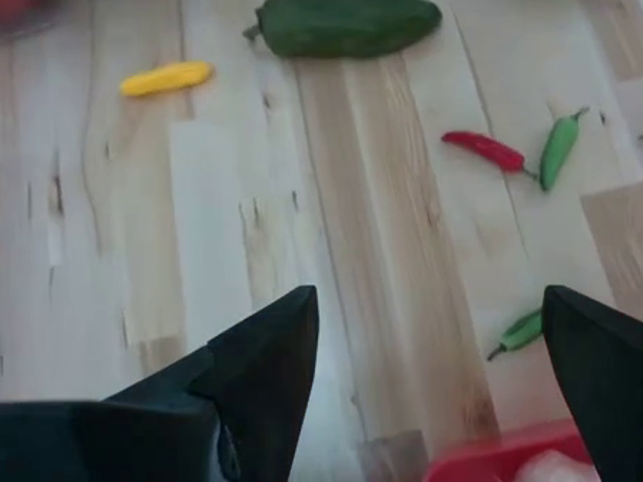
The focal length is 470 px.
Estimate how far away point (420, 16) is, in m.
0.32
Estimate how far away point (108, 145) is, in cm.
32.6
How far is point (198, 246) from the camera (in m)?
0.30
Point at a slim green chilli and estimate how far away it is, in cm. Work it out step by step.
Location: (566, 129)
Edge pixels: (539, 183), (575, 113)
Size in pixels = sqrt((575 - 539)**2 + (183 - 113)**2) = 79 px
Actual size ~ 5.2 cm
Distance from the camera = focal length * actual size / size in pixels = 470 * 5.2 / 79 = 30.9 cm
